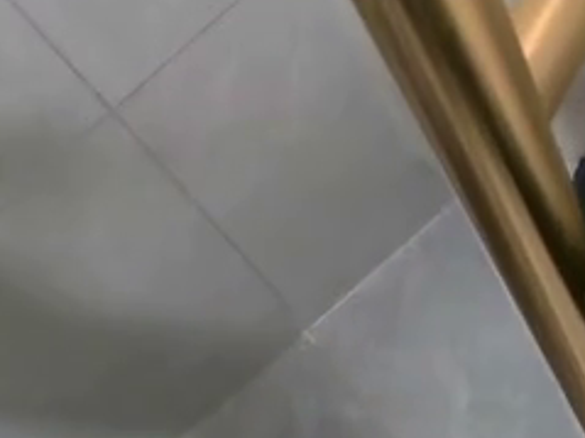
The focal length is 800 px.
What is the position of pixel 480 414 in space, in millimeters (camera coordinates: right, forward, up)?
(176, 792, -186)

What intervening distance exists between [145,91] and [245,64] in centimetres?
8.5

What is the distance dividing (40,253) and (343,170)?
0.290 m

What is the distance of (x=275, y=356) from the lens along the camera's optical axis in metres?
0.889

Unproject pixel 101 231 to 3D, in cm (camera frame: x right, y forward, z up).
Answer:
(-17.1, 70.2, -1.1)

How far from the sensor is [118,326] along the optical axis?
0.772 metres

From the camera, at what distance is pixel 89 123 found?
63.2 centimetres

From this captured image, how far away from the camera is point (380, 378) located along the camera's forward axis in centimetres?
86.6

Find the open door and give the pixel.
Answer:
(500, 160)

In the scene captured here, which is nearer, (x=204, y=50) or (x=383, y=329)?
(x=204, y=50)

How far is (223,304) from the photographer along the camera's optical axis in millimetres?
810

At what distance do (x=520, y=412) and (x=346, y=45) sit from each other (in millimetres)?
378

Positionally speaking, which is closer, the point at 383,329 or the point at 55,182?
the point at 55,182

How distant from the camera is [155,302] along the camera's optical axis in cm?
77.4

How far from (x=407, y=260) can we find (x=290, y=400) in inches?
7.89

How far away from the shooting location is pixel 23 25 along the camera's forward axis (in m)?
0.562

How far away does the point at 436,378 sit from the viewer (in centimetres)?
83.7
